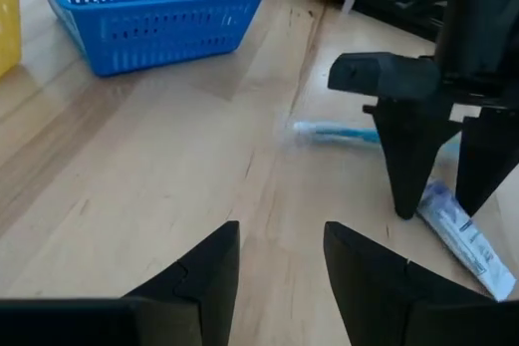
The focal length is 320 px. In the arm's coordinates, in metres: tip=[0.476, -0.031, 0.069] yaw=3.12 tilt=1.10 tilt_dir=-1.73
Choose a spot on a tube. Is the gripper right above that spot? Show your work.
Tube: pixel (462, 241)
Going straight down, the gripper lands at: (237, 312)
Gap right in the image ≈ 0.145 m
Gap up in the image ≈ 0.053 m
Image right, in the arm's axes = (cos(yaw), sin(yaw)) = (cos(3.12), sin(3.12)) = (-1.000, 0.022)
Image up, in the arm's axes = (-sin(yaw), cos(yaw)) = (-0.022, -1.000)
Move = gap right × image right + gap up × image up = 0.145 × (-1.000, 0.022) + 0.053 × (-0.022, -1.000) = (-0.146, -0.050) m
Target = tip + move = (0.476, -0.031) + (-0.146, -0.050) = (0.330, -0.081) m
Length of the move = √((-0.146)² + (-0.050)²) = 0.154 m
Lined up (within 0.02 m)? 0.154 ≥ 0.02, so no
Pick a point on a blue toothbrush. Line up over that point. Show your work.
Blue toothbrush: pixel (337, 132)
Going straight down, the gripper lands at: (237, 312)
Gap right in the image ≈ 0.070 m
Gap up in the image ≈ 0.141 m
Image right, in the arm's axes = (cos(yaw), sin(yaw)) = (cos(3.12), sin(3.12)) = (-1.000, 0.022)
Image up, in the arm's axes = (-sin(yaw), cos(yaw)) = (-0.022, -1.000)
Move = gap right × image right + gap up × image up = 0.070 × (-1.000, 0.022) + 0.141 × (-0.022, -1.000) = (-0.073, -0.139) m
Target = tip + move = (0.476, -0.031) + (-0.073, -0.139) = (0.403, -0.170) m
Length of the move = √((-0.073)² + (-0.139)²) = 0.157 m
Lined up before moving (within 0.02 m)? 0.157 ≥ 0.02, so no
